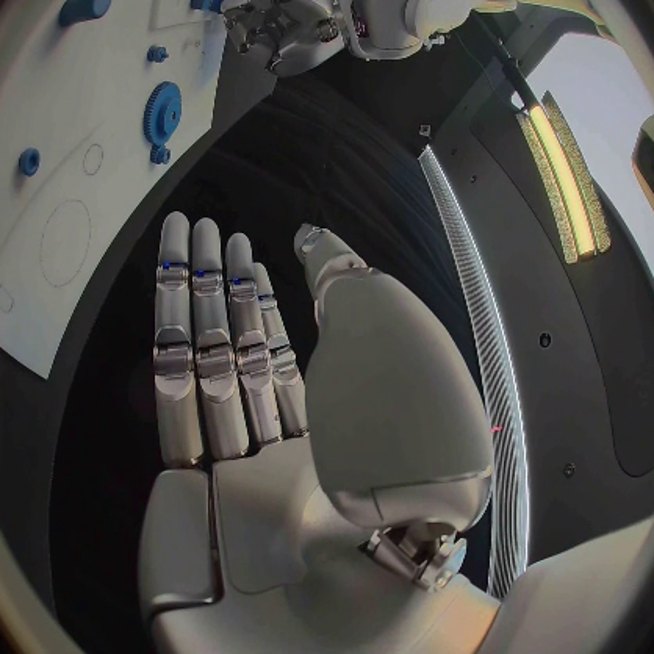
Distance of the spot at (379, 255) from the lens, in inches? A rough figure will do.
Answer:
43 inches.
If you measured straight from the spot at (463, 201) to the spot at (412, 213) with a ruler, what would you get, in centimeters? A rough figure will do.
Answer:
87 centimeters.
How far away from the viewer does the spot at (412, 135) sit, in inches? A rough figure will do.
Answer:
95 inches.
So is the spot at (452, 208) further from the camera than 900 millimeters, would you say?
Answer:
Yes.
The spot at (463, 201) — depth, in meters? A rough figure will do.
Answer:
1.87 meters.
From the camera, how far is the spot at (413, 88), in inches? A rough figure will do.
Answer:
77 inches.
